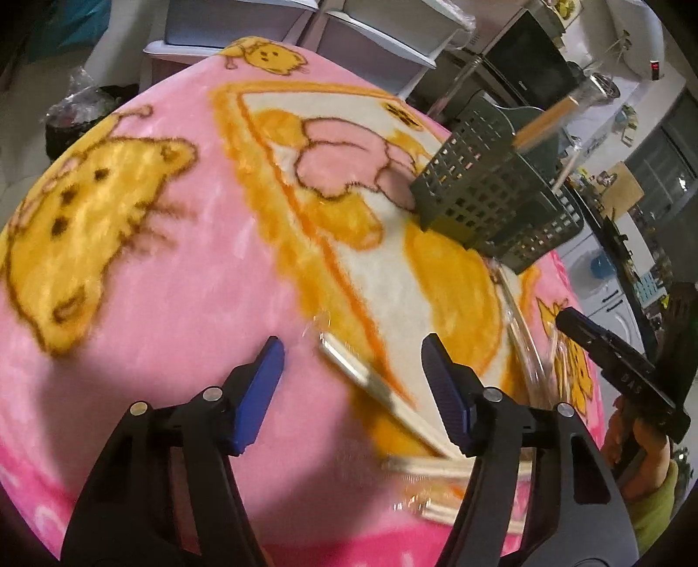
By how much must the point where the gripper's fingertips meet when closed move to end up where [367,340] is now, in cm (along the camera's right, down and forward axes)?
(1.0, -0.1, 1.0)

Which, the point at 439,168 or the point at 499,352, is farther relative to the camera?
the point at 439,168

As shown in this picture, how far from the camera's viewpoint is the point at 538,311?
27.8 cm

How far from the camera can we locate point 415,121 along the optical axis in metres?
0.434

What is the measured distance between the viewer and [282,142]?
0.649ft

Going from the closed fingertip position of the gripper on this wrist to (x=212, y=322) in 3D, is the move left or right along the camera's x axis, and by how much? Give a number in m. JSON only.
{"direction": "left", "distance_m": 0.060}

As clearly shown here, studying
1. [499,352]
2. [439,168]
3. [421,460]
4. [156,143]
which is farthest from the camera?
[439,168]

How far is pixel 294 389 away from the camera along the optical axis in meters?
0.110

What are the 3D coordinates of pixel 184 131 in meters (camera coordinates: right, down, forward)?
(-0.124, -0.111, 0.154)

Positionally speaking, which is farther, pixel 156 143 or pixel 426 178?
pixel 426 178

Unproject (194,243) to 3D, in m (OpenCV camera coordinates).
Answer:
(-0.078, -0.018, 0.120)

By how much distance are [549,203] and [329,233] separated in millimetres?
209

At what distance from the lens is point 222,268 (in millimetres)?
122

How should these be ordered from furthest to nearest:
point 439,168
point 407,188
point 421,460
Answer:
point 407,188 → point 439,168 → point 421,460

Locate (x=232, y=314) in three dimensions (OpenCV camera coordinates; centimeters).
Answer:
(-5.3, 1.7, 11.3)

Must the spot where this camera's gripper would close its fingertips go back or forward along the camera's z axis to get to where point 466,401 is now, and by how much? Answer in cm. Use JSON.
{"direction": "back", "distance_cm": 6.1}

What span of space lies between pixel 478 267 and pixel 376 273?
0.435ft

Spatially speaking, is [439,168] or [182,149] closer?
[182,149]

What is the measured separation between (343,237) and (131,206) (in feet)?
0.441

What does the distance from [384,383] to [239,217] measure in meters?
0.120

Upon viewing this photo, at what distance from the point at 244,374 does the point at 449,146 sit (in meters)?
0.241

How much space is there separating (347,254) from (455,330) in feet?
0.312

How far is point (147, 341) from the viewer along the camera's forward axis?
0.087m

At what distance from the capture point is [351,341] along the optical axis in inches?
5.35

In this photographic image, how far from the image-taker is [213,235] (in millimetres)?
128

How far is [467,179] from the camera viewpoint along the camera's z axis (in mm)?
188

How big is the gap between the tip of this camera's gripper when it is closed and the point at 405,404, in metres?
0.042
